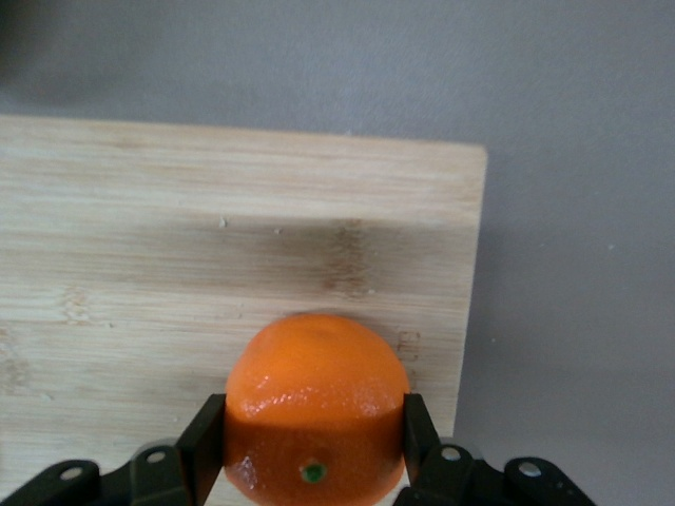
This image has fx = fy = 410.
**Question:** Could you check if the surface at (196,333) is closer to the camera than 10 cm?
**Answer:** no

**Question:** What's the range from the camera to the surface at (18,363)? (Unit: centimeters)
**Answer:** It's 18.9 cm away.

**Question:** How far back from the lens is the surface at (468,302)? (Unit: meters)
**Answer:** Depth: 0.184 m.

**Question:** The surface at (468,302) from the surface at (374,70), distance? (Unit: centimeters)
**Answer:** Roughly 11.0 cm.

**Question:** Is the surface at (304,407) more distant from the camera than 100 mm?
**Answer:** yes

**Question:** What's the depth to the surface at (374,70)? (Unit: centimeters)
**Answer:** That's 17.6 cm.

